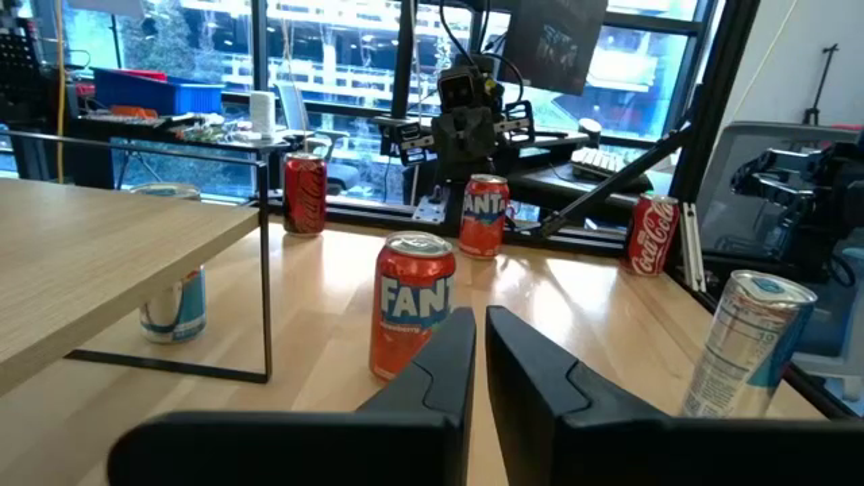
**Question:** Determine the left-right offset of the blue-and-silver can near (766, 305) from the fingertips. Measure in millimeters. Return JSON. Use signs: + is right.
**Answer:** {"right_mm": 215}

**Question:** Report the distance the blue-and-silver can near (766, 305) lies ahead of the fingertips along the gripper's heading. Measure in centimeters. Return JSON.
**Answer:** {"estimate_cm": 16.8}

